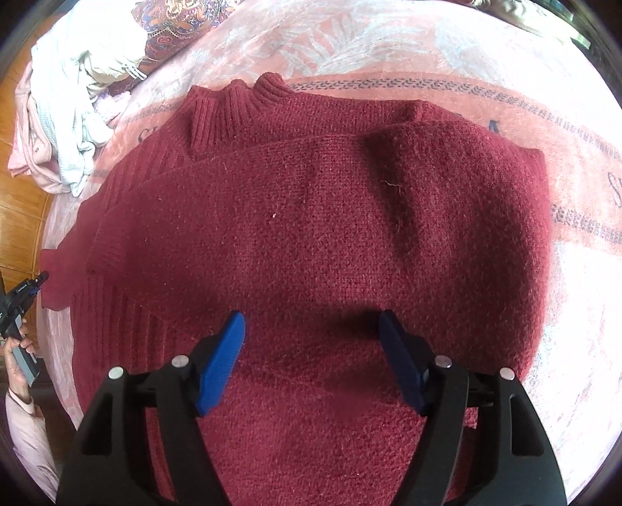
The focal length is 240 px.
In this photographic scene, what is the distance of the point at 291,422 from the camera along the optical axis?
0.12 meters

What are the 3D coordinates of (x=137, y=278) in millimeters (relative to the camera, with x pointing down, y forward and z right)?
(20, 170, -156)

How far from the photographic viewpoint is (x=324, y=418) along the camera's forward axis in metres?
0.12

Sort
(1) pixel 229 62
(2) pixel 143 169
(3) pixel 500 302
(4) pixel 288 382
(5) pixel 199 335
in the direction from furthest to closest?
(1) pixel 229 62, (2) pixel 143 169, (5) pixel 199 335, (4) pixel 288 382, (3) pixel 500 302

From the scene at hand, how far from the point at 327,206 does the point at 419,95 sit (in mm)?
125

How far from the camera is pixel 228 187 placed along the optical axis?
0.15 metres

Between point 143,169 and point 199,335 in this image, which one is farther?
point 143,169

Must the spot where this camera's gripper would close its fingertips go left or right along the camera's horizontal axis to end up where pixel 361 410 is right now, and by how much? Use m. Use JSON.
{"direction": "right", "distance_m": 0.026}

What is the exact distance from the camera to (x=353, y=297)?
0.12m

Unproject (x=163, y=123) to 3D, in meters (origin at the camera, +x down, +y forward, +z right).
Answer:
(-0.167, 0.225, -0.189)

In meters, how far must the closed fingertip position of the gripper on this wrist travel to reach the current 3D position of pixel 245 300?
0.04

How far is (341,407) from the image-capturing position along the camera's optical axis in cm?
11.3

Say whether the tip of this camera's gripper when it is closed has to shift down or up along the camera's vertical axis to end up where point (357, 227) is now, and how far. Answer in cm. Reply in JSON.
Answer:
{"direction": "up", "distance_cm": 5.1}

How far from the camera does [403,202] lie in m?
0.12

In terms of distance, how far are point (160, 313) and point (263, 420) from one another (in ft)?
0.37

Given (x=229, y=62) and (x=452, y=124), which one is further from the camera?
(x=229, y=62)

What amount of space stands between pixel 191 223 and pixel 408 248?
5.81 inches

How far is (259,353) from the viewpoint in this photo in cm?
13.2

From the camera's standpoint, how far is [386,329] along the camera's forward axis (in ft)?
0.33

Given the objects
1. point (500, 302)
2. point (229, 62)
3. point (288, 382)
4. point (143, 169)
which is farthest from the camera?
point (229, 62)

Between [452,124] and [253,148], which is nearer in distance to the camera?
[452,124]

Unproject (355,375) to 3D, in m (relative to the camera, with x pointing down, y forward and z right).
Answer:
(0.064, 0.114, 0.023)

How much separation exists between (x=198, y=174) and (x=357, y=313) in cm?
15.5

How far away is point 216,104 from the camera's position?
0.17m

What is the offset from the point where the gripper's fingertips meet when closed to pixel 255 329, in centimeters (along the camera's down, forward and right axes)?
(0.8, 0.5, -3.5)

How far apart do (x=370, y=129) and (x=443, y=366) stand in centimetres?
13.3

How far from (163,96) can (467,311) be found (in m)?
0.43
